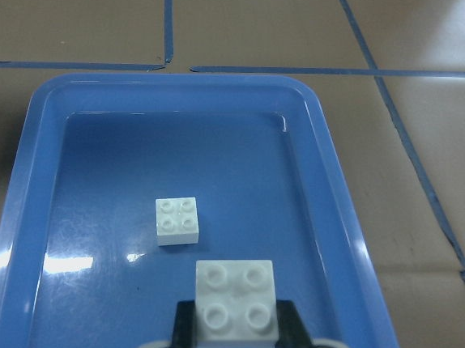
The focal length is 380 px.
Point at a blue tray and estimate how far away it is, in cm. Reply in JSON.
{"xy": [84, 286], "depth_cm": 27.7}
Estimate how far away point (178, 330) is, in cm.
13.3
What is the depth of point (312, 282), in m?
0.29
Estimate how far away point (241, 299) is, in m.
0.15
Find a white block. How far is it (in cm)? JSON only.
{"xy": [235, 294], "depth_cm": 14.8}
